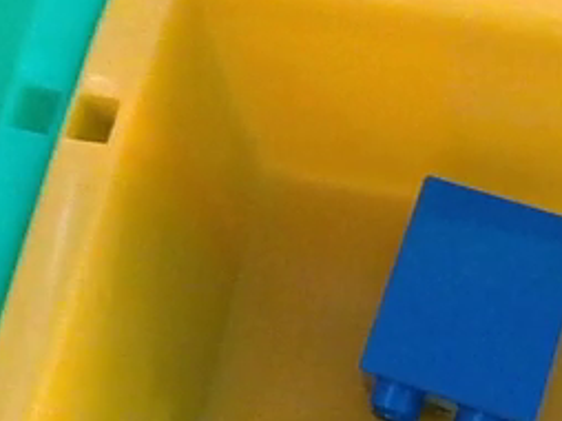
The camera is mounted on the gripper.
With the gripper fingers opening to 5 cm, is the blue lego @ (467, 331) too wide to fit between them?
Answer:
No.
Does the blue lego @ (467, 331) need to be pushed right or left to be horizontally centred in the photo?
Answer:
Left.
